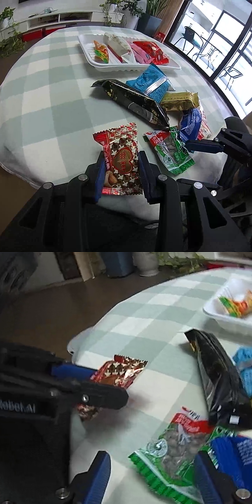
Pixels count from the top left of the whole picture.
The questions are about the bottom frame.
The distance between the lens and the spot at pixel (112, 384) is 0.17 m.
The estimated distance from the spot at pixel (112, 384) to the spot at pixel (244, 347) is 0.18 m.
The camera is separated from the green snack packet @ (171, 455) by 0.14 m.
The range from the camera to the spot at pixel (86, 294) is 2.23 m.
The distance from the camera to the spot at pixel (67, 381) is 0.13 m.
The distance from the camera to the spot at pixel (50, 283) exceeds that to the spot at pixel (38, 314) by 0.96 m.
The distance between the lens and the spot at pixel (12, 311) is 3.13 m.
